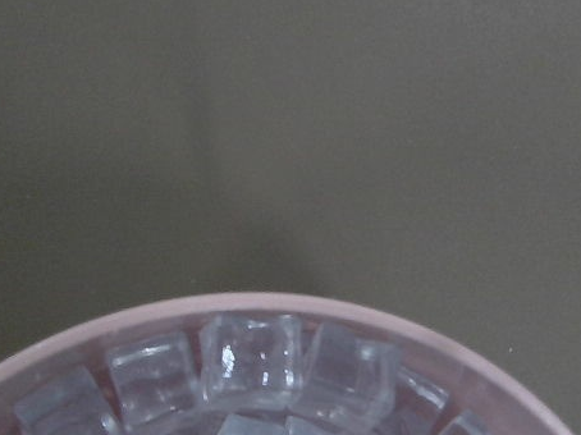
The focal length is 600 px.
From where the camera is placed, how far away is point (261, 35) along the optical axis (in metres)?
0.231

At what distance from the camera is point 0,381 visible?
16.0 cm

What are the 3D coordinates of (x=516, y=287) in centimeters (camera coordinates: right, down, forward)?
(9.0, 2.8, 23.4)

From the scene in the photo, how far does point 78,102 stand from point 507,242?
0.565 feet

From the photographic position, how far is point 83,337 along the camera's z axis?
0.542 feet

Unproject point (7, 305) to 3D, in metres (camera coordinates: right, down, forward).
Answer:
(-0.103, 0.032, 0.219)

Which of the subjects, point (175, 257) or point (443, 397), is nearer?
point (443, 397)

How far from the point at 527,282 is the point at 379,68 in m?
0.103

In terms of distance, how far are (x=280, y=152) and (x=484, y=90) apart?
85mm

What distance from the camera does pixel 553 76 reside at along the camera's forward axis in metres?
0.239

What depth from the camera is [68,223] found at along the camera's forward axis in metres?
0.222

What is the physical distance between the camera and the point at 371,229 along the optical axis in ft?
0.756

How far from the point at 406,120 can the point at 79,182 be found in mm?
125

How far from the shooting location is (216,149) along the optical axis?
0.227 meters

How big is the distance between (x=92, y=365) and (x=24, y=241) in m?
0.077

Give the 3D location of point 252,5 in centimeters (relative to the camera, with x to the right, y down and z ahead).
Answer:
(-1.4, -8.0, 23.1)

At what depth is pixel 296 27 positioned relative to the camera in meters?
0.232

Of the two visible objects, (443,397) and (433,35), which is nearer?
(443,397)

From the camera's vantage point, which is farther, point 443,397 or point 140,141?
point 140,141

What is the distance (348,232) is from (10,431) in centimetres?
13.1

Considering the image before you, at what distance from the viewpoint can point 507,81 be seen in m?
0.237
